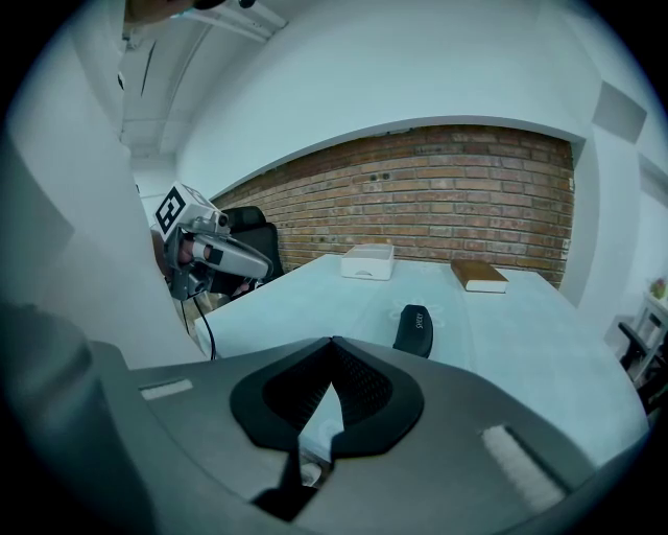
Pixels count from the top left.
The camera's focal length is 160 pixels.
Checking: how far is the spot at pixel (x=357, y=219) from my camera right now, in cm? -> 92.0
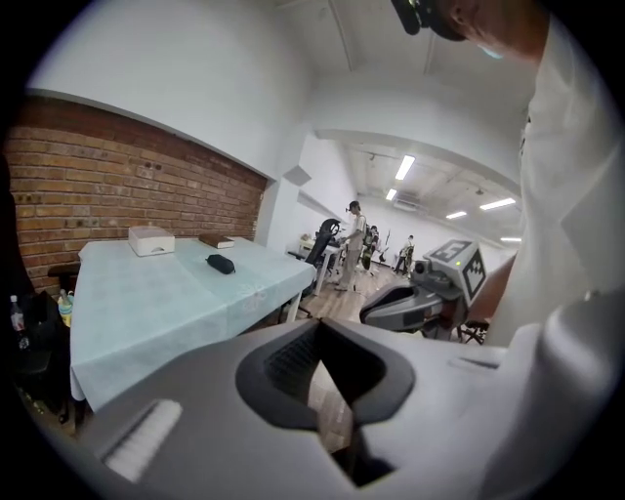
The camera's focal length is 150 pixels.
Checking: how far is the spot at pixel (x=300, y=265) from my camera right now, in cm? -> 103.9
